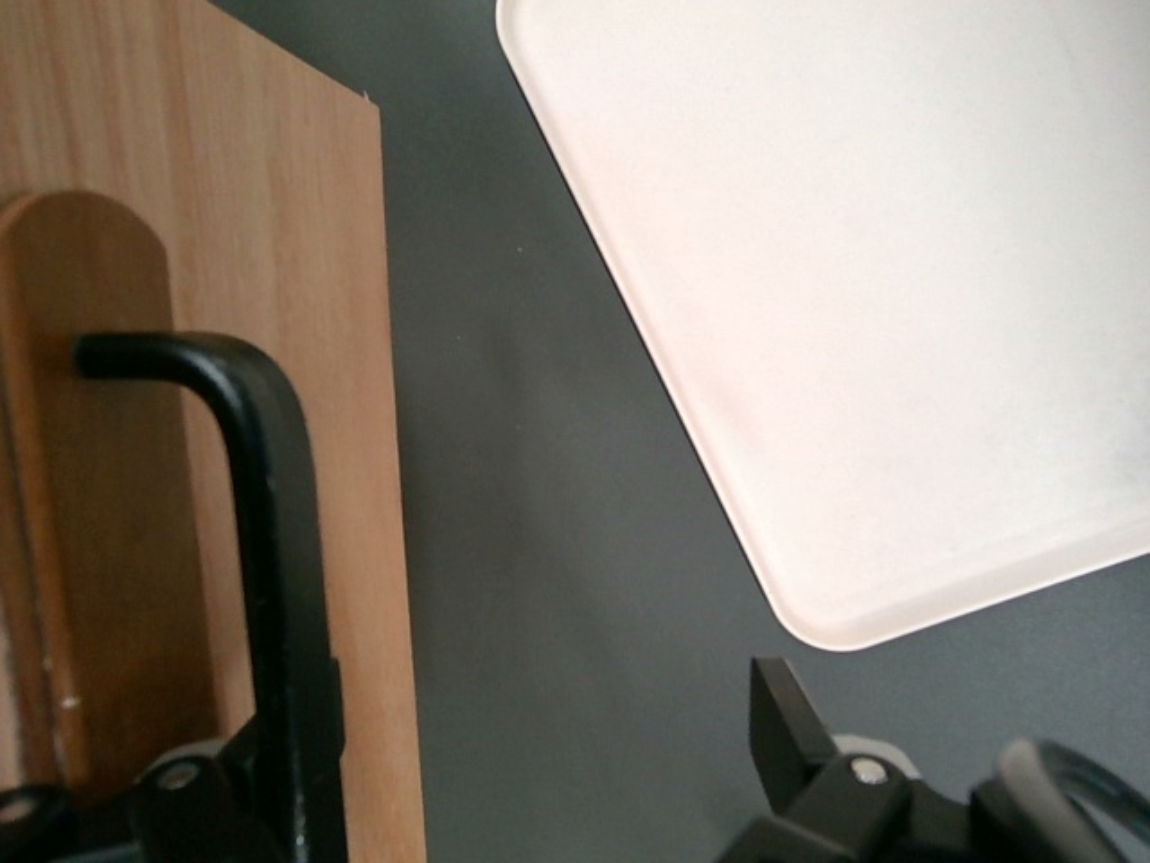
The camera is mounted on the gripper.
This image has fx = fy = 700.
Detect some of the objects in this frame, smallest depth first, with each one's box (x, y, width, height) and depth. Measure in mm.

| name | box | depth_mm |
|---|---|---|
| wooden box with handle | [0, 0, 424, 861] | 136 |
| white plastic tray | [498, 0, 652, 649] | 327 |

